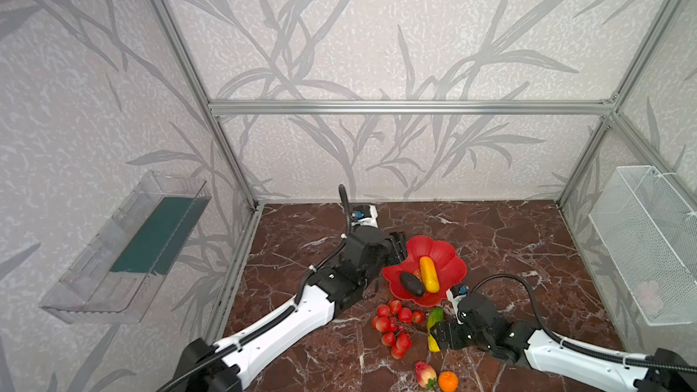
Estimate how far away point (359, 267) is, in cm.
59.4
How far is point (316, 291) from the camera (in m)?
0.55
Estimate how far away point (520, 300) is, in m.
0.98
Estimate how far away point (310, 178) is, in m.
1.20
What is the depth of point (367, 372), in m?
0.85
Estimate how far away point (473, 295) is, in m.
0.69
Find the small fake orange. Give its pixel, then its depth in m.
(448, 381), 0.792 m
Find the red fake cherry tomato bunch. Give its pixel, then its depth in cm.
(392, 320), 87.7 cm
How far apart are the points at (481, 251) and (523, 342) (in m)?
0.52
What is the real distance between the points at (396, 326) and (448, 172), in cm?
59.5
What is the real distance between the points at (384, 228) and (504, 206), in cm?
47.1
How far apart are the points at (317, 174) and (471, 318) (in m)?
0.78
